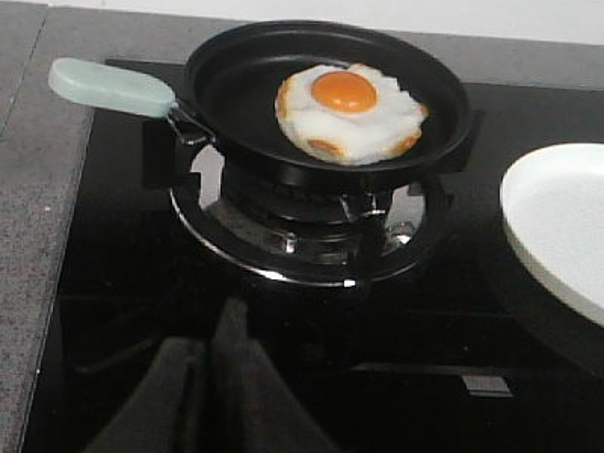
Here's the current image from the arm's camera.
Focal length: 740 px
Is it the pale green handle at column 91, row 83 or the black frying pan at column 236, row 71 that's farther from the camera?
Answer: black frying pan
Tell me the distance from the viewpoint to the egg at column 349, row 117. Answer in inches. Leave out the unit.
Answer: 16.9
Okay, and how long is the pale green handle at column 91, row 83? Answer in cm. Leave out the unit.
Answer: 6.3
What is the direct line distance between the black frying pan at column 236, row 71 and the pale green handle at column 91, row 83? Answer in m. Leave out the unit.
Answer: 0.138
